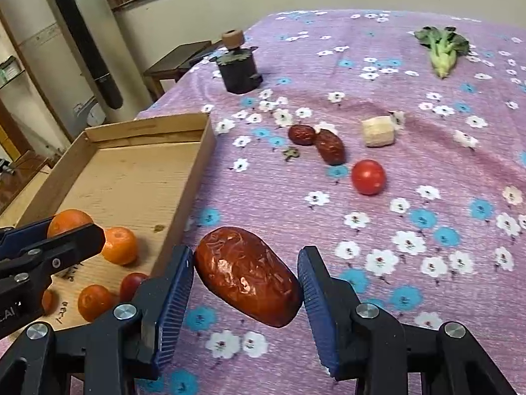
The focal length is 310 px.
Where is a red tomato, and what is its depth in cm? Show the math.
Pixel: (366, 173)
Endpoints: (368, 159), (368, 195)
Apparent size = 195 - 159 = 36 px
Physical size ≈ 3.0 cm
Depth = focal length × physical size / apparent size = 310 × 3.0 / 36 = 25.8 cm
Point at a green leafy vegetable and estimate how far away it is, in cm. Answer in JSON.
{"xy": [444, 45], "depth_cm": 37.3}
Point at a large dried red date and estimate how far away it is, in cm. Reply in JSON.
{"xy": [236, 266], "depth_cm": 10.7}
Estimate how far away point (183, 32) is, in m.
1.721
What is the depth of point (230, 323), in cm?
20.5
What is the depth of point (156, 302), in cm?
8.3
